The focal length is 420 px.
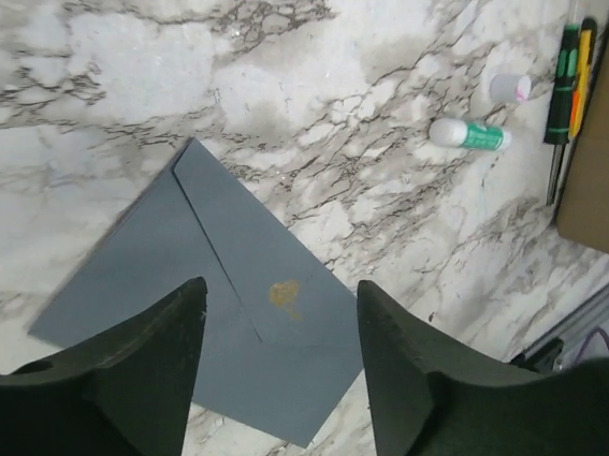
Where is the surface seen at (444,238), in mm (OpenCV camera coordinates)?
(113, 9, 342)

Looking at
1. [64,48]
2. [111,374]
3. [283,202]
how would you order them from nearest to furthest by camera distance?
[111,374] < [64,48] < [283,202]

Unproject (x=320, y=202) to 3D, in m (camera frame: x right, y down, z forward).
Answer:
(0.010, -0.015, 0.251)

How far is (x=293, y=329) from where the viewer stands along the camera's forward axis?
0.883ft

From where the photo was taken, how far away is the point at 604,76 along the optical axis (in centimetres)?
39.9

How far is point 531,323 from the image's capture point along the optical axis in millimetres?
511

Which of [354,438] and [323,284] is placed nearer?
[323,284]

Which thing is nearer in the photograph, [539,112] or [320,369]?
[320,369]

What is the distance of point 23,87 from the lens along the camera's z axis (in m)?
0.150

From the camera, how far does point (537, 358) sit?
0.544 meters

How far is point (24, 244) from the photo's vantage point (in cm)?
16.5

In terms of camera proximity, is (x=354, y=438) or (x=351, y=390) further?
(x=354, y=438)

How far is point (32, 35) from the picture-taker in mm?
148

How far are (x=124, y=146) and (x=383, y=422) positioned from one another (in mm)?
146

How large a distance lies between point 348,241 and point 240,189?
91 millimetres

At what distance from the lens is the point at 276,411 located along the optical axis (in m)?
0.284

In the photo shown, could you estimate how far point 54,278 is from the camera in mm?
175

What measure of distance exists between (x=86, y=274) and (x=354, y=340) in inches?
7.70

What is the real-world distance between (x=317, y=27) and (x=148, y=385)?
0.623ft

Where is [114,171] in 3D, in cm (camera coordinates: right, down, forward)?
(-8.1, -2.4, 17.7)

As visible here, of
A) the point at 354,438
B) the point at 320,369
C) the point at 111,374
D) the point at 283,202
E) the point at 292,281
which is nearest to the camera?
the point at 111,374

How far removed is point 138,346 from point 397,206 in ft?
0.770

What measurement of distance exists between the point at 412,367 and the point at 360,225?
20.2cm
